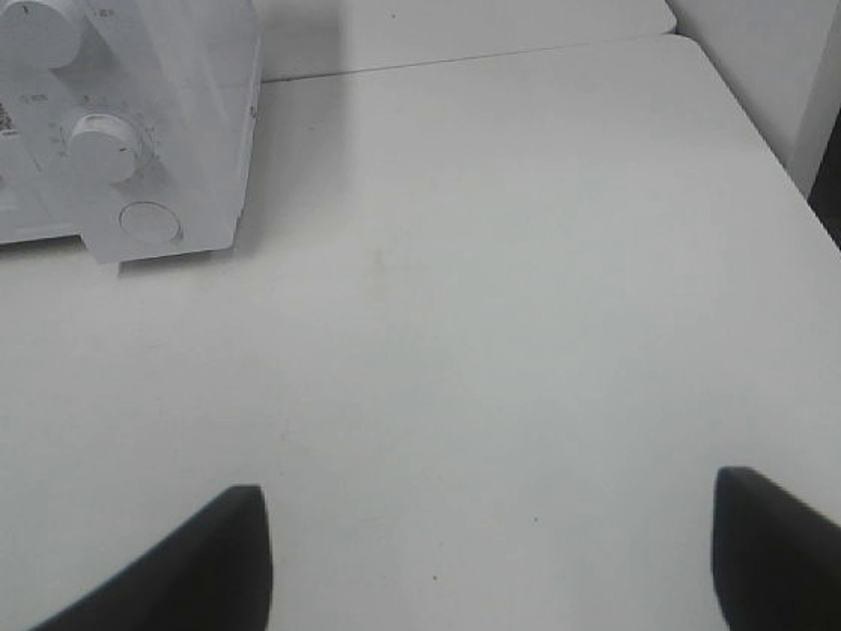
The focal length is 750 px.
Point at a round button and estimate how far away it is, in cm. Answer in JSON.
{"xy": [152, 223], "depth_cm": 48.8}
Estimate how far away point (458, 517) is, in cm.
38.2
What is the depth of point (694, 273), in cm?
48.7
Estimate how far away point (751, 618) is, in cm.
10.8
